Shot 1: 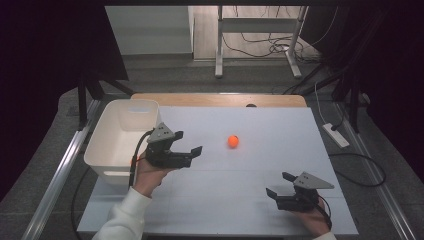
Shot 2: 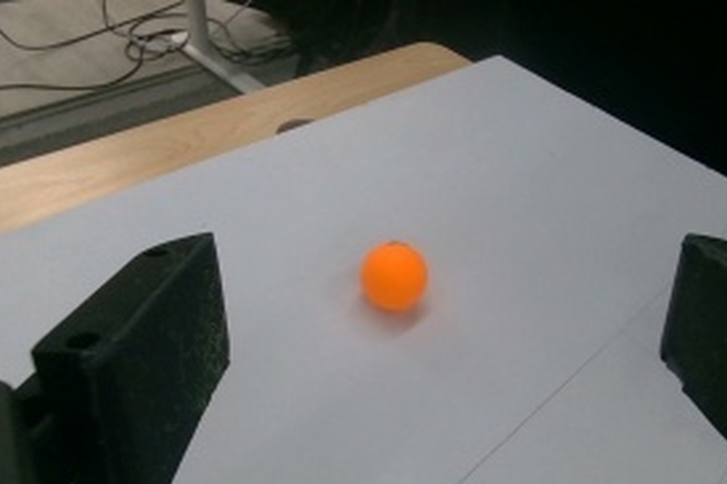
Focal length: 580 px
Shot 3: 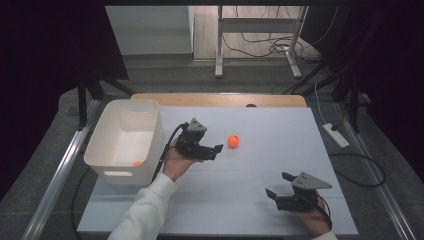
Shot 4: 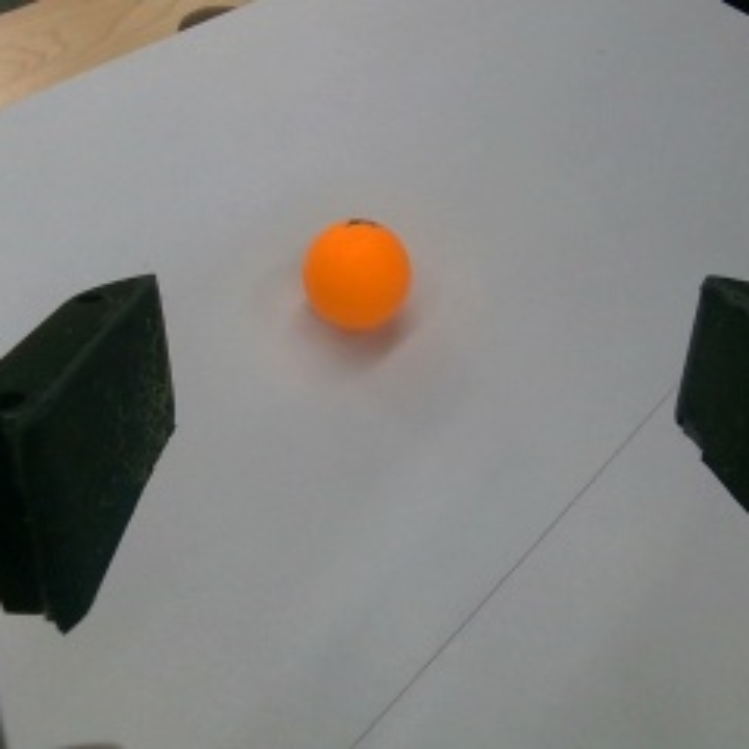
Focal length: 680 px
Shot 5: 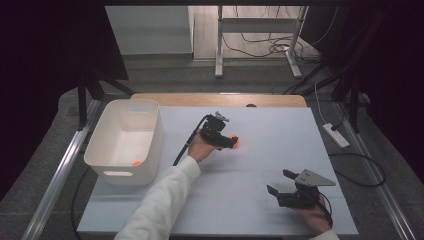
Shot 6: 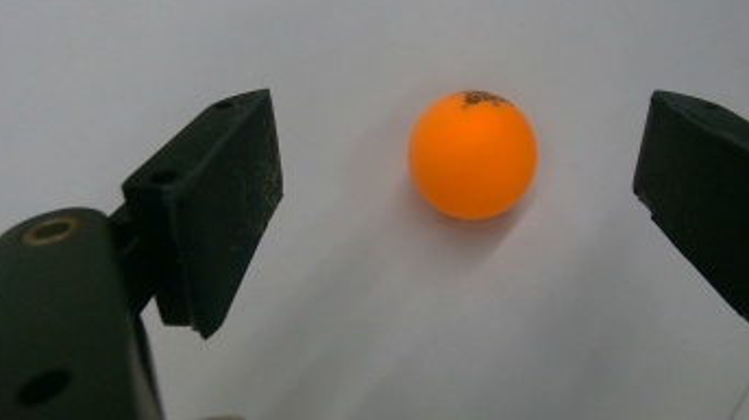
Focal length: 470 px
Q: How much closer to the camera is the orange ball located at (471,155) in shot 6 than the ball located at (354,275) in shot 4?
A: 102 mm
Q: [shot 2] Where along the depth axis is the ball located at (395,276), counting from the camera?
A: 325 mm
